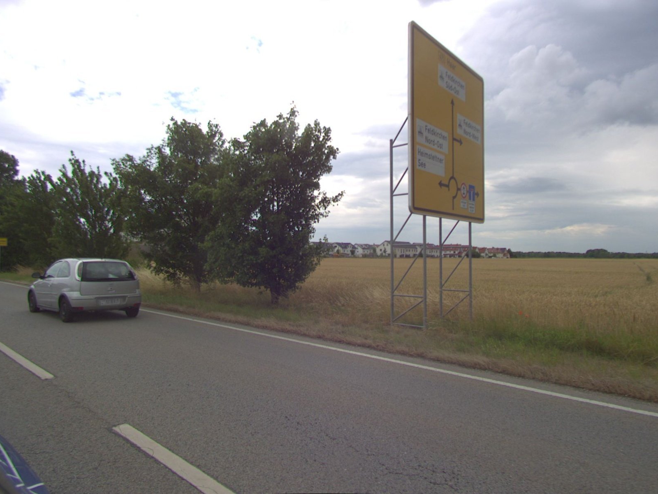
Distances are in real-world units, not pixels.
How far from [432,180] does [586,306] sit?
18.3 feet

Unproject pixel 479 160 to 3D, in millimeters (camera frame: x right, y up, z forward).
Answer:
(3629, 2029, 9895)

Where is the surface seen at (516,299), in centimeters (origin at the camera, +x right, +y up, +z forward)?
(529, -144, 1160)

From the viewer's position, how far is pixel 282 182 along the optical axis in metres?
13.4

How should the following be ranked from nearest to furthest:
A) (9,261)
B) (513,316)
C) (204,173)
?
1. (513,316)
2. (204,173)
3. (9,261)

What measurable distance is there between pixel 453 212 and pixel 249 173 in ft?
20.7

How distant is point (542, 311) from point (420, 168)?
4991 millimetres

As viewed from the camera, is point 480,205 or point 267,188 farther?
point 267,188

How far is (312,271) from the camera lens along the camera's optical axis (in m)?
12.2

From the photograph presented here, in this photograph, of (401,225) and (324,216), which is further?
(324,216)

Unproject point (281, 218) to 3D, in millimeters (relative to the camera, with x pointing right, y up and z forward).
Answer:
(-1271, 750, 11073)

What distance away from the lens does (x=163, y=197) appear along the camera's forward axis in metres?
14.0

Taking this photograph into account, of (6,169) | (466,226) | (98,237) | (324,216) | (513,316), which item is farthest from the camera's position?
(6,169)

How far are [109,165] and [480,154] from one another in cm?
1297

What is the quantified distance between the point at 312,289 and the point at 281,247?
403cm

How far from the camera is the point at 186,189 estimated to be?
1347 cm

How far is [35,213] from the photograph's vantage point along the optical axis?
27259 mm

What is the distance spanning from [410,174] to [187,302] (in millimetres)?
7404

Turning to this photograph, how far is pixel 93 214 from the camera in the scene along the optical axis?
70.3 ft

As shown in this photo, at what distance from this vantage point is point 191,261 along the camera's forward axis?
48.6 feet

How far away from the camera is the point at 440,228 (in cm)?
1007

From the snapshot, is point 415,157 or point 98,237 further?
point 98,237

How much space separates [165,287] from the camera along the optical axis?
8.86 m
